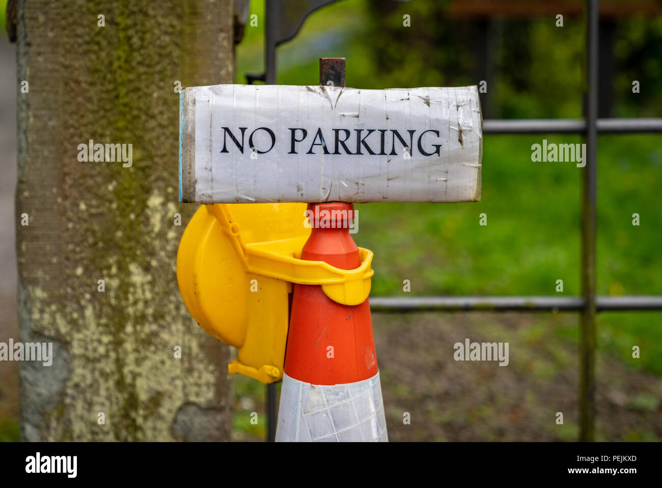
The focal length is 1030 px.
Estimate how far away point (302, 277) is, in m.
1.37
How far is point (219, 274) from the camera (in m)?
1.44
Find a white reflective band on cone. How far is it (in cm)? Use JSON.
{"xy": [331, 412], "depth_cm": 137.3}
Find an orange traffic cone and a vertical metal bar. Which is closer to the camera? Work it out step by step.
Orange traffic cone: at (330, 349), depth ≈ 137.0 cm
Vertical metal bar: at (271, 412), depth ≈ 190.4 cm
Depths: 137.0 < 190.4
Answer: orange traffic cone
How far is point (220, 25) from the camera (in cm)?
177.7
